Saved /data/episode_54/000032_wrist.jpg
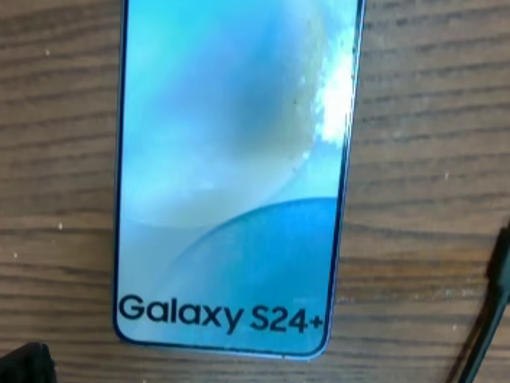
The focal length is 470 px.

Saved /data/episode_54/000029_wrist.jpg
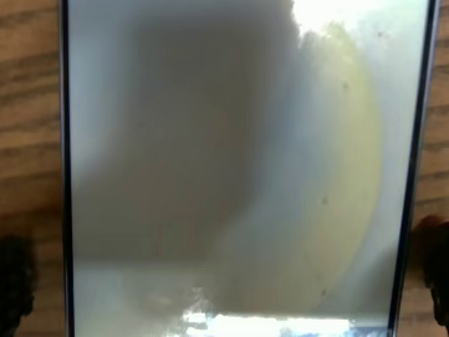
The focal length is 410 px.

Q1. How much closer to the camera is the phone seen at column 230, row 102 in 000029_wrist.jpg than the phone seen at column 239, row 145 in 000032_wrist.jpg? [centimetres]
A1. 6.6 cm

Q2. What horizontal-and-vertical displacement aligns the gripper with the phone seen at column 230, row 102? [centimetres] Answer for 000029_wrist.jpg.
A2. Right: 0.3 cm; up: 3.8 cm

